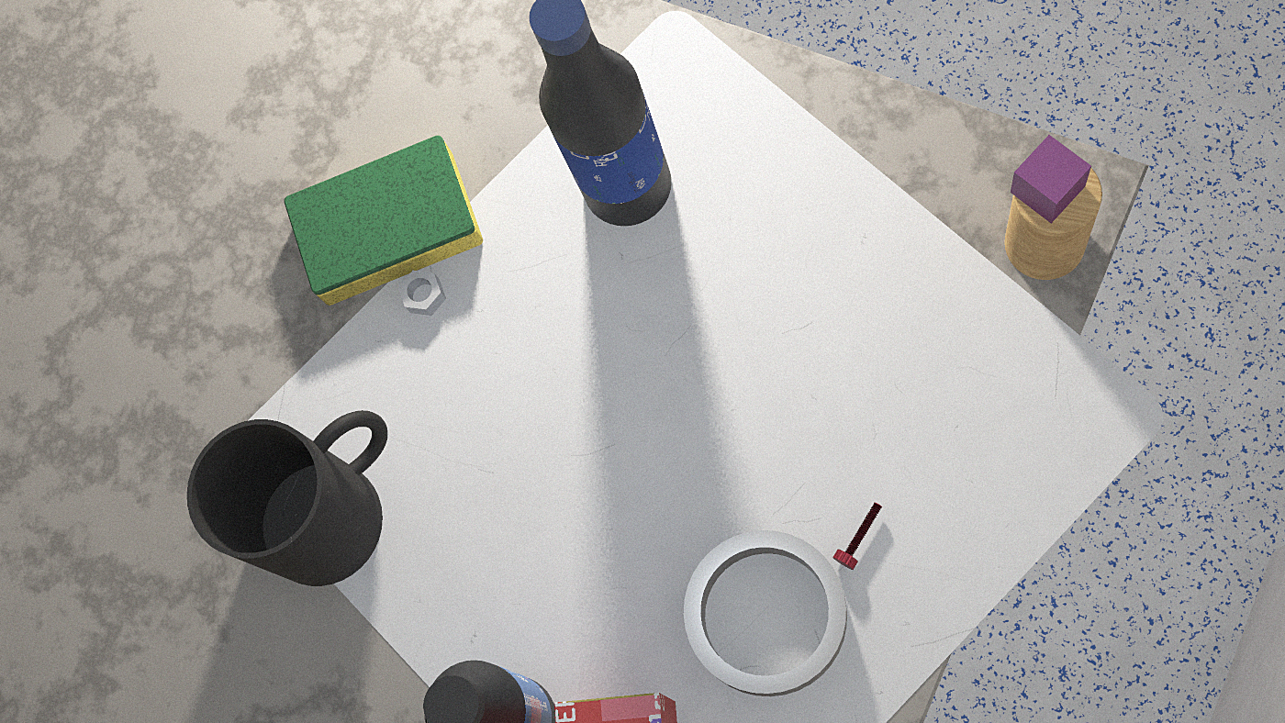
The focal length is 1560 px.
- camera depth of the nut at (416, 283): 1038 mm
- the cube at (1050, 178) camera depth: 880 mm
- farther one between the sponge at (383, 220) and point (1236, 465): point (1236, 465)
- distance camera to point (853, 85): 1038 mm
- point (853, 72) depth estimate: 1041 mm
